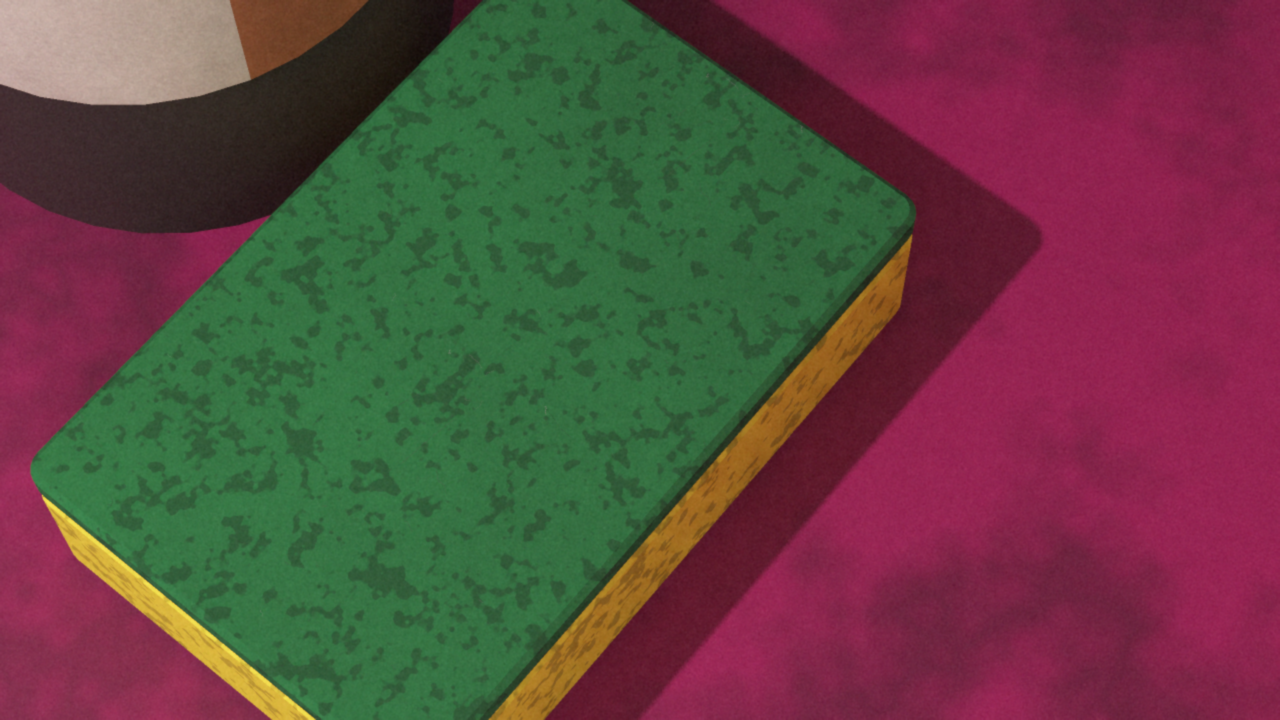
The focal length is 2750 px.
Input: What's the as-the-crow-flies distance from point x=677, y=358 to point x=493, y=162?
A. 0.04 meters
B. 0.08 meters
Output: A. 0.04 meters
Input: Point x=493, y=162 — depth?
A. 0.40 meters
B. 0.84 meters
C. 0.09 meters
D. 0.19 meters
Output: A. 0.40 meters
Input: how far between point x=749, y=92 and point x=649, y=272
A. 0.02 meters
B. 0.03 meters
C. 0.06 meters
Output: B. 0.03 meters
